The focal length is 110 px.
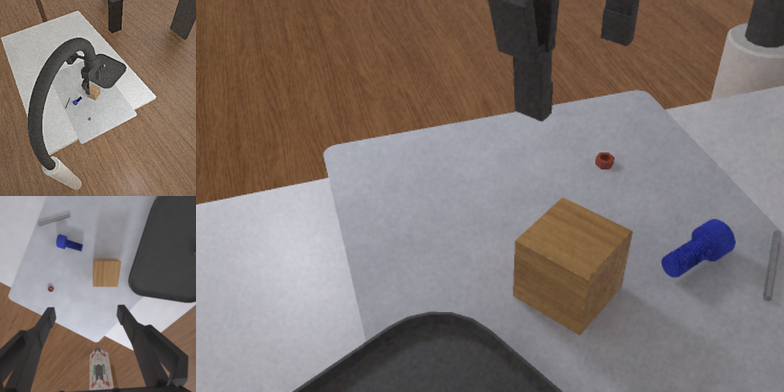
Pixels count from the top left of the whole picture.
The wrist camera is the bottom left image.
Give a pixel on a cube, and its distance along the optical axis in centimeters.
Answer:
(106, 272), 25.2 centimeters

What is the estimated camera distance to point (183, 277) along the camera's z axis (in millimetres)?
337

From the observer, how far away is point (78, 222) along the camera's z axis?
0.258 m

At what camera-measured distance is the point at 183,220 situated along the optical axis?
27.4 cm

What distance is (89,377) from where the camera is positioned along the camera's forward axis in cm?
129.8

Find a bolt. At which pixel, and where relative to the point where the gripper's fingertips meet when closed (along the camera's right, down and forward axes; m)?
(67, 243), offset (-0.057, -0.153, 0.083)

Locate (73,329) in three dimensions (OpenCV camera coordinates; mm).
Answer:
(-98, 138, 399)

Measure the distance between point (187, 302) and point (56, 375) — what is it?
2.215 m

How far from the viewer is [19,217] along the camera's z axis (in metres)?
0.244

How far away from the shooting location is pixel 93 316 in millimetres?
380

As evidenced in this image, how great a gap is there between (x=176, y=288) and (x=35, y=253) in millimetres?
432

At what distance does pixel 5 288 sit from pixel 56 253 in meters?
1.188

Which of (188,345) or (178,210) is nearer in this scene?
(178,210)

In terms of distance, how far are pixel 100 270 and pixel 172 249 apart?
208 mm

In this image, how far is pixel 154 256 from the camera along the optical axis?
304 mm

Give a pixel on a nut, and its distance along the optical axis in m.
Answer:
[50, 290], 0.322 m

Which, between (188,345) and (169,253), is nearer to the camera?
(169,253)

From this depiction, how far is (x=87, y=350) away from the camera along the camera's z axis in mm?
1548

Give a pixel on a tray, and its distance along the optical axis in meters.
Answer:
[175, 248], 0.300 meters

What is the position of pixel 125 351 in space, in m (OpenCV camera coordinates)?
(0.400, 0.853, 1.597)
